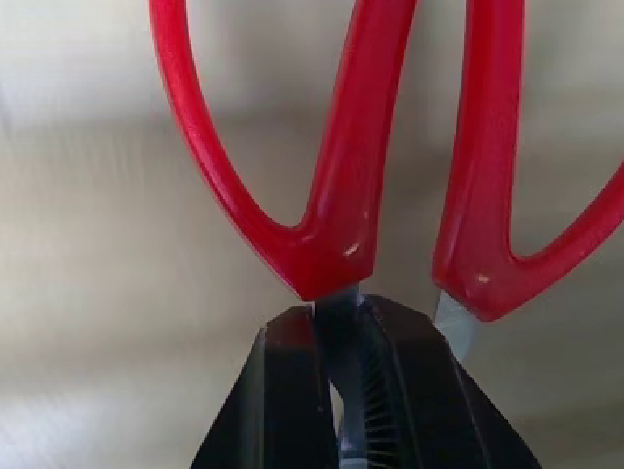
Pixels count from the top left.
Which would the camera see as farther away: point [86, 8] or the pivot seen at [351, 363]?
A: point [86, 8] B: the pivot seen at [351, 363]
A
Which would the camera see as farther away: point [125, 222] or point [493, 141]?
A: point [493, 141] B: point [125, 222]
B
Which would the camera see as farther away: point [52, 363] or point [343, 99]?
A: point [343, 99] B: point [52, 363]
B
